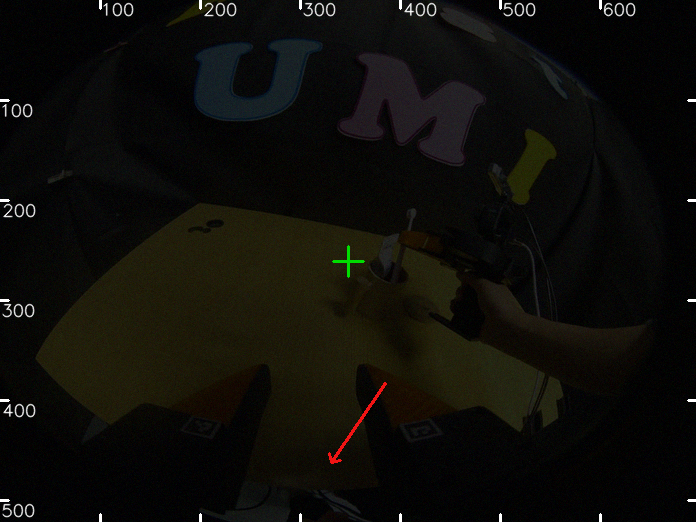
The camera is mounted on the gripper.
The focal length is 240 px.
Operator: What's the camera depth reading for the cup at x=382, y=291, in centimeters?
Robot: 39.6
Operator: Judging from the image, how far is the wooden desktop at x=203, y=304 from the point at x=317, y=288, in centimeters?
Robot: 22.7
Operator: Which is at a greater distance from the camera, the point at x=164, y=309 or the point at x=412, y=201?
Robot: point at x=412, y=201
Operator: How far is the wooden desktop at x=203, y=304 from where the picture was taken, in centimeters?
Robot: 33.3
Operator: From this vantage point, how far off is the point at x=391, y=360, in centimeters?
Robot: 34.6
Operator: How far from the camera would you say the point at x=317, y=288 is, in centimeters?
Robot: 46.4
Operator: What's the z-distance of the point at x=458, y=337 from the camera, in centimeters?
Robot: 43.1
